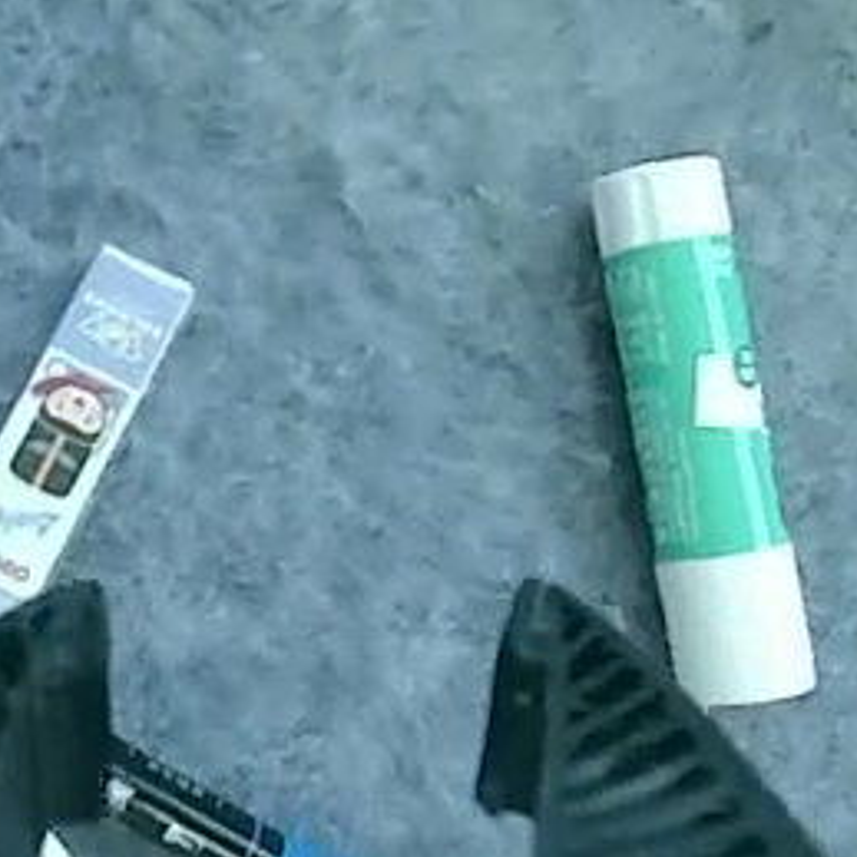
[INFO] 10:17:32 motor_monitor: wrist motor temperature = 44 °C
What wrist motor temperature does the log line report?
44 °C
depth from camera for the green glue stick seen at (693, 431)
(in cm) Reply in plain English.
That's 22.1 cm.
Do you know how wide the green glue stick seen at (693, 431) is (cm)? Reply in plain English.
Around 1.9 cm, I'd say.
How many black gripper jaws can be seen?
Two jaws
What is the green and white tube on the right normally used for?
It looks like a glue stick, which is used for sticking paper and other light materials together.
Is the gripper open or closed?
The gripper is open, with a wide gap between its jaws.
